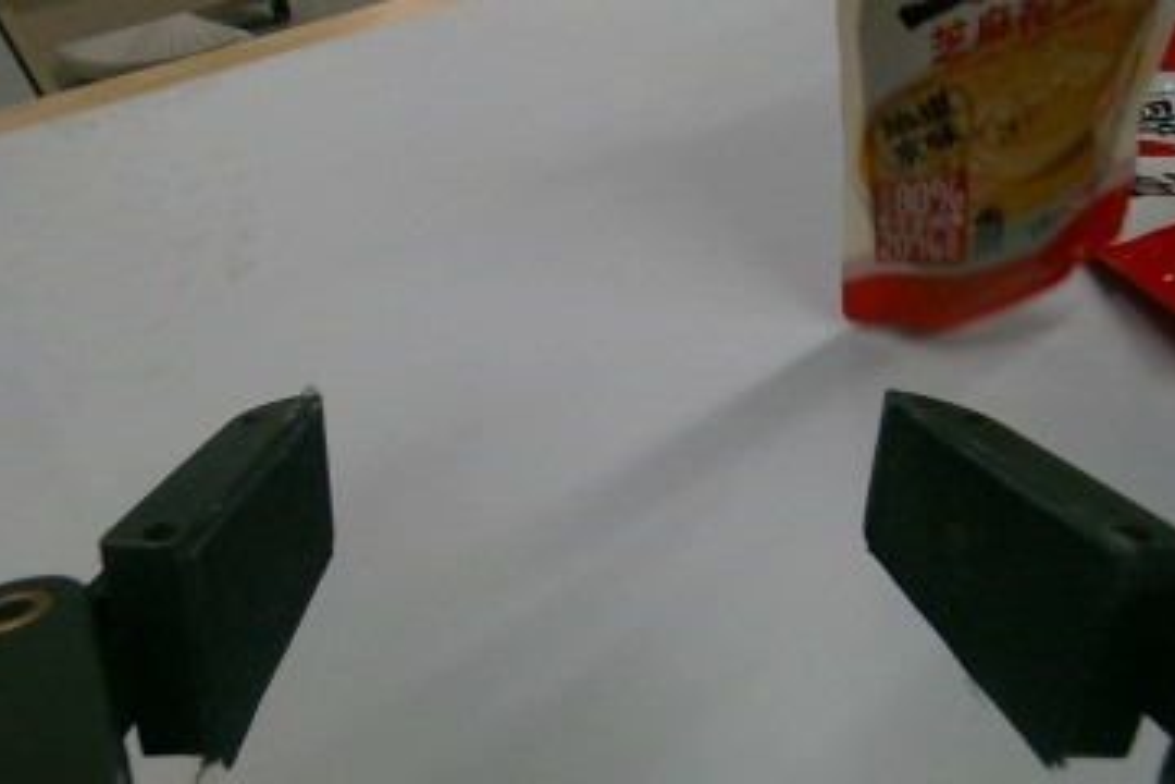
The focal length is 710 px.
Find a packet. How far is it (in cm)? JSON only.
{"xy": [997, 86], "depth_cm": 17.7}
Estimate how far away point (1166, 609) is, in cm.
6.2
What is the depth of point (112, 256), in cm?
28.4
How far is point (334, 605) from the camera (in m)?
0.179
